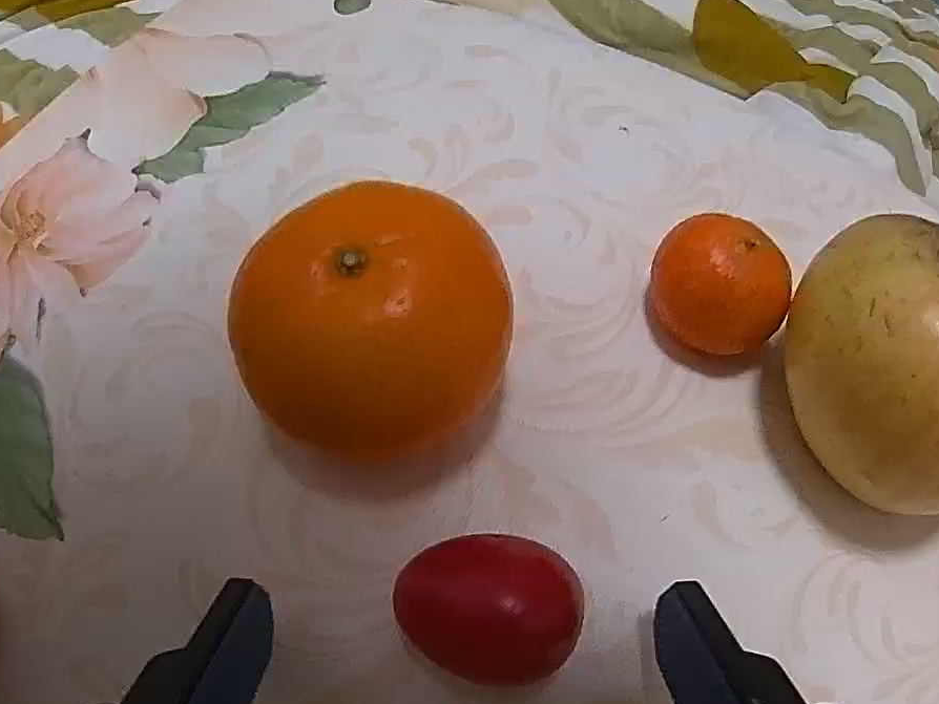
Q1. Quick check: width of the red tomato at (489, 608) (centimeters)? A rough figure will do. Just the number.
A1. 3

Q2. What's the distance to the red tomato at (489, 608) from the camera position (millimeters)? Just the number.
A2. 107

